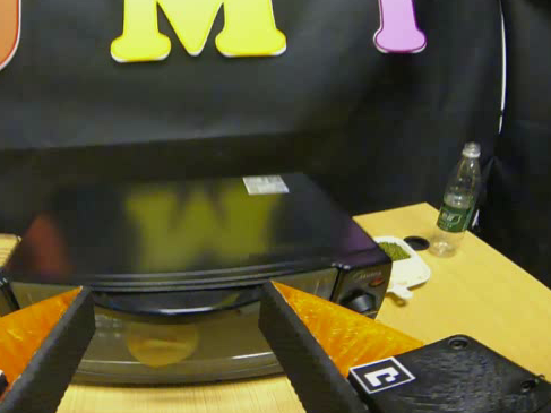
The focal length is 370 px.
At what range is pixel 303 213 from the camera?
0.344m

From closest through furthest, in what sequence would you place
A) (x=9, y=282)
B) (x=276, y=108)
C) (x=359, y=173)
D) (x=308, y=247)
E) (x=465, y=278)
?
1. (x=9, y=282)
2. (x=308, y=247)
3. (x=465, y=278)
4. (x=276, y=108)
5. (x=359, y=173)

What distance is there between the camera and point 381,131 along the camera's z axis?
0.755 meters

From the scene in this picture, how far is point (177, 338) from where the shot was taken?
0.272 meters

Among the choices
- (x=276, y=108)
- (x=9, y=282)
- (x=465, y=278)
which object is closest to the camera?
(x=9, y=282)

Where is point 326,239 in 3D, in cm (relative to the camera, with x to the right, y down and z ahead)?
(4.3, 3.2, 30.0)

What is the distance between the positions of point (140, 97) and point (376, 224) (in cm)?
49.6

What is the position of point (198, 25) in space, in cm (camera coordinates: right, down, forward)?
(-12.1, -35.4, 54.0)

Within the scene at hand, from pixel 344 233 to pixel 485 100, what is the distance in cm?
83.1

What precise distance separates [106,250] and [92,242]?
22 mm

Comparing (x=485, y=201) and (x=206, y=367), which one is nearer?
(x=206, y=367)

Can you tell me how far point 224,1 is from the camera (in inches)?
21.14

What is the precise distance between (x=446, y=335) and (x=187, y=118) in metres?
0.565

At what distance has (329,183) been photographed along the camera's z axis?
2.508 ft

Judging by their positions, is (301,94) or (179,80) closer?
(179,80)

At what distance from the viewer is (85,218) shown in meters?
0.312

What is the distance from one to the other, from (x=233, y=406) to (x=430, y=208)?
0.573 meters

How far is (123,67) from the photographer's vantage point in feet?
1.696

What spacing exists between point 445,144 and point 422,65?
238 mm

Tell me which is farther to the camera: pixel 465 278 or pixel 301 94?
pixel 301 94

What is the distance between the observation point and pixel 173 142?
601 millimetres

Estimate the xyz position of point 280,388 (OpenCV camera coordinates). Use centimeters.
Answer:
(1.9, 21.5, 33.2)

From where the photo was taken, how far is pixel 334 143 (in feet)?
2.365
